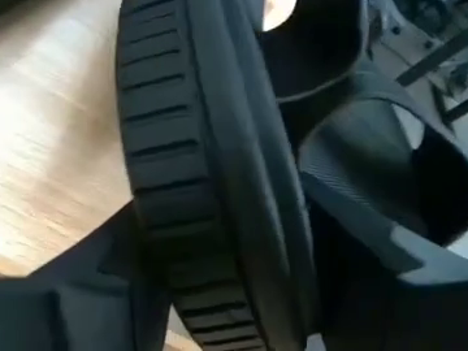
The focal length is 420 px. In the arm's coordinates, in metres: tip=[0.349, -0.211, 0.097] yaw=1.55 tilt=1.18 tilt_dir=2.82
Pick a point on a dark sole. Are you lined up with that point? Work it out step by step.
Dark sole: pixel (222, 216)
Going straight down, the gripper lands at: (122, 271)
Error right in the picture ≈ -0.025 m, ignoring height (the point only appears right of the landing spot because of the viewpoint)
Error up in the picture ≈ -0.026 m, ignoring height (the point only appears above the landing spot because of the viewpoint)
Picture right, in the arm's axes = (cos(yaw), sin(yaw)) = (cos(1.55), sin(1.55)) = (0.021, 1.000)
Picture up, in the arm's axes = (-sin(yaw), cos(yaw)) = (-1.000, 0.021)
Move = error right · picture right + error up · picture up = -0.025 · (0.021, 1.000) + (-0.026) · (-1.000, 0.021) = (0.025, -0.026) m
Target = tip + move = (0.349, -0.211) + (0.025, -0.026) = (0.374, -0.237) m
Length of the move = √(0.025² + (-0.026)²) = 0.036 m
Lined up (within 0.02 m)? 0.036 ≥ 0.02, so no
